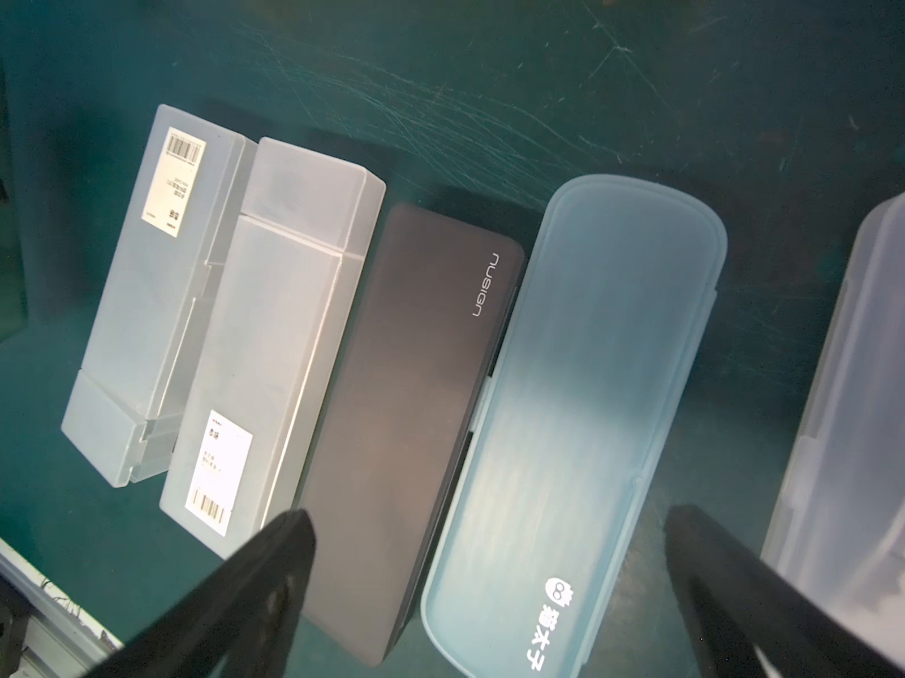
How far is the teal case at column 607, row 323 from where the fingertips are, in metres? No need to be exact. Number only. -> 0.10
